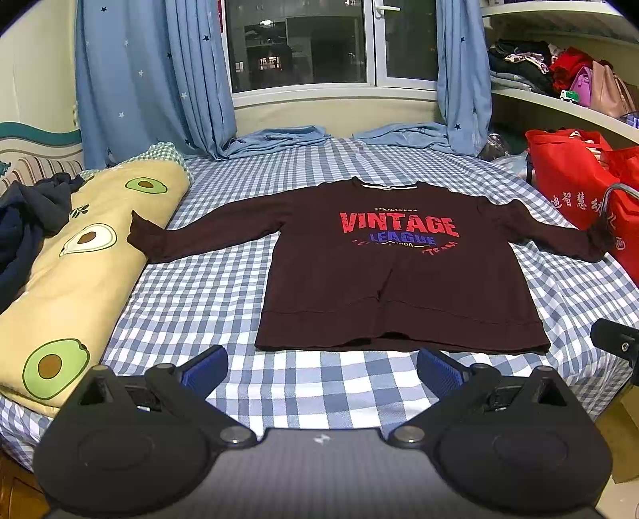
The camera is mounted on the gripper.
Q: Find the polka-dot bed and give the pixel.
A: I can't spot any polka-dot bed.
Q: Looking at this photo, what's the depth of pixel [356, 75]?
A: About 1376 millimetres
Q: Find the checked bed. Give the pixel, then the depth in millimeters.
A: [208, 288], 536 millimetres
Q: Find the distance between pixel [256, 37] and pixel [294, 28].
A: About 215 millimetres
